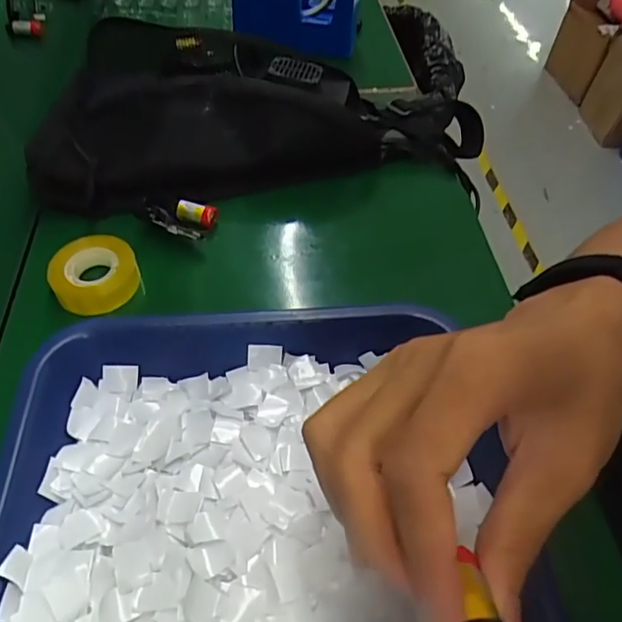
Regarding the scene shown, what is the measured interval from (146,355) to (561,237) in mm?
1803

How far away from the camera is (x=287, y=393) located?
30.5cm

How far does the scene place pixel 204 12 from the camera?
25.21 inches

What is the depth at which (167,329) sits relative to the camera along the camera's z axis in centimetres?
31.0

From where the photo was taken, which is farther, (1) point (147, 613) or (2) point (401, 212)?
(2) point (401, 212)

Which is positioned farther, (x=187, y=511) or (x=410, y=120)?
(x=410, y=120)

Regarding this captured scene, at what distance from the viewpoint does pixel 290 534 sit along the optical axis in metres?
0.245

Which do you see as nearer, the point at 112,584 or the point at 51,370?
the point at 112,584

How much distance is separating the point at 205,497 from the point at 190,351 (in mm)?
92

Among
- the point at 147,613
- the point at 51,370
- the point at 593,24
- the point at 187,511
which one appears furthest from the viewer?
the point at 593,24

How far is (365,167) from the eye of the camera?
0.457 meters

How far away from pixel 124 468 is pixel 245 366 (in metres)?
0.088

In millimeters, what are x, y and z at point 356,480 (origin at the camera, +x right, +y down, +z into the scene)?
(14, 54, 173)

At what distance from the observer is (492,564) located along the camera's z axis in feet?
0.571

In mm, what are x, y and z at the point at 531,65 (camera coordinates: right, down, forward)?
(1018, -1141, 2514)

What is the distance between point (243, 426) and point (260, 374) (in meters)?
0.038

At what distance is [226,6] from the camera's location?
626mm

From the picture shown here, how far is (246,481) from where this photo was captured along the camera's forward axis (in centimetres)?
26.1

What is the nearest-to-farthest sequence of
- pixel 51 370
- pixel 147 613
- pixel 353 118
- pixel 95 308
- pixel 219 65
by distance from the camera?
pixel 147 613 → pixel 51 370 → pixel 95 308 → pixel 353 118 → pixel 219 65

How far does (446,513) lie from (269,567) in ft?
0.371

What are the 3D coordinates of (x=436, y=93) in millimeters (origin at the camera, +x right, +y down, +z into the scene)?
(217, -377, 933)

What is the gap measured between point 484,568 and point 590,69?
8.306 feet

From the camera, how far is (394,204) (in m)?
0.457
